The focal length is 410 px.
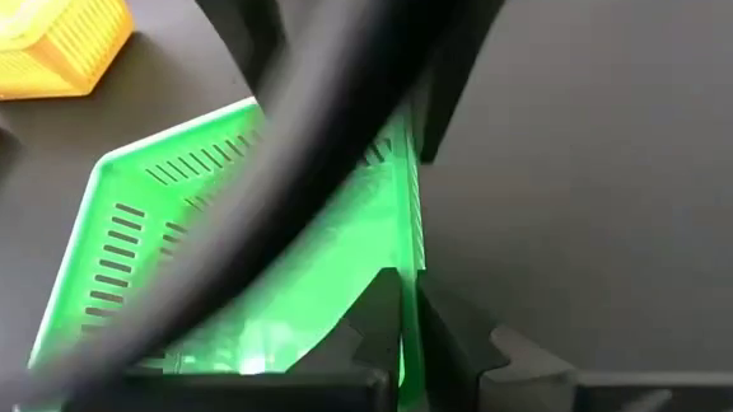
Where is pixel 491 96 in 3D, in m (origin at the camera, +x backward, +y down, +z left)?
(-0.227, -0.060, -0.069)

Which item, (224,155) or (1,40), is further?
(1,40)

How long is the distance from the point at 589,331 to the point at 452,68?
12.2 cm

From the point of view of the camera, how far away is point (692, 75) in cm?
20.1

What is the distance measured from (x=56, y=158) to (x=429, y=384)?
334 mm

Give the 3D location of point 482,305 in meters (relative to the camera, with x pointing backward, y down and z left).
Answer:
(-0.168, 0.041, -0.048)

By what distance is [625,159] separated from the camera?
0.613ft

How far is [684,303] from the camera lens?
151 mm

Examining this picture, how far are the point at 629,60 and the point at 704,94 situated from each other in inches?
1.54

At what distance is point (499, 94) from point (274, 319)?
0.17 metres

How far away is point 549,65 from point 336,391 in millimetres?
238

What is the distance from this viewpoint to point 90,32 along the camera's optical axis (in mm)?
338

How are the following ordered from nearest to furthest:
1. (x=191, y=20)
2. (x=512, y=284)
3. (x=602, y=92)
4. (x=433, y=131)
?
(x=433, y=131) → (x=512, y=284) → (x=602, y=92) → (x=191, y=20)

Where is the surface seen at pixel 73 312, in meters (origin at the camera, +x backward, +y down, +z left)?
(-0.162, 0.042, 0.117)

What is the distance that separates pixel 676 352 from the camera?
0.14 m

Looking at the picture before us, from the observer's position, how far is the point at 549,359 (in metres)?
0.06

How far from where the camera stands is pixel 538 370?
5.7 cm

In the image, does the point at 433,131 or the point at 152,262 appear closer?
the point at 433,131

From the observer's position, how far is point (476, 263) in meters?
0.18

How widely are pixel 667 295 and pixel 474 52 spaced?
133 millimetres

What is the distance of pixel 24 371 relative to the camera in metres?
0.20

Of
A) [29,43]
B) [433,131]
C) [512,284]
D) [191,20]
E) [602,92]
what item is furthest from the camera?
[191,20]
